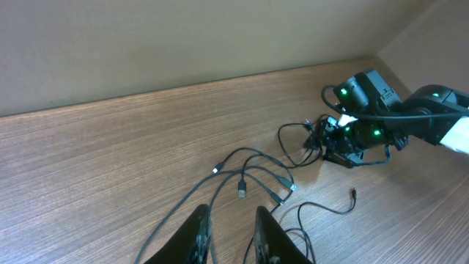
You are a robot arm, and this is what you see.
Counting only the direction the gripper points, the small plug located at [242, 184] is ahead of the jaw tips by 0.300 meters.
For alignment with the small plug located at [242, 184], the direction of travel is right.
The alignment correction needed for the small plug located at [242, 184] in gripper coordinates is 0.014 meters right and 0.221 meters down.
